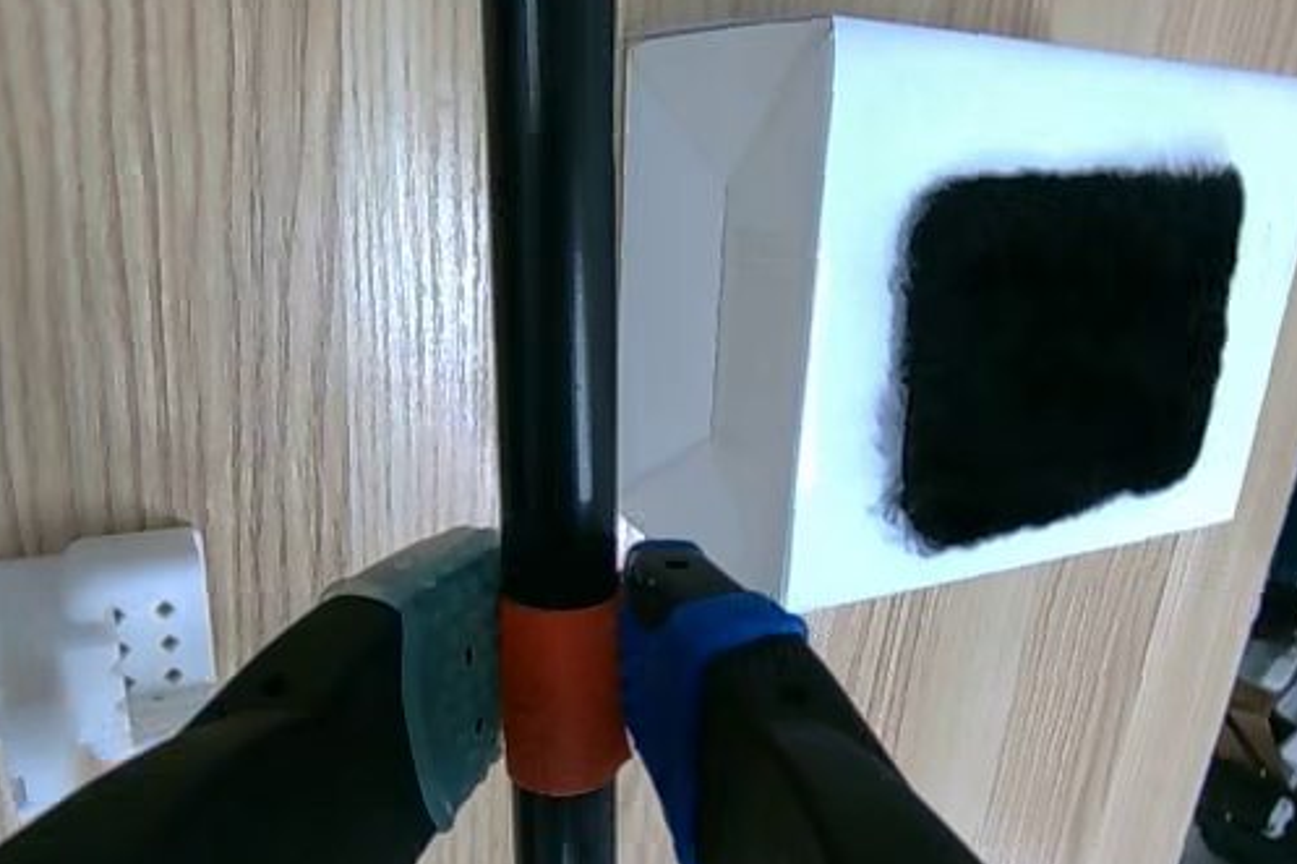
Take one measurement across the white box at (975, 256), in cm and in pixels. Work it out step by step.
Real size ≈ 10.8 cm
Opposite edges: (965, 575), (982, 38)
Apparent size = √((982 - 965)² + (575 - 38)²) = 537 px
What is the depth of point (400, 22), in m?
0.210
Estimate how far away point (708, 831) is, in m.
0.098
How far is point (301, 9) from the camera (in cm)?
20.1
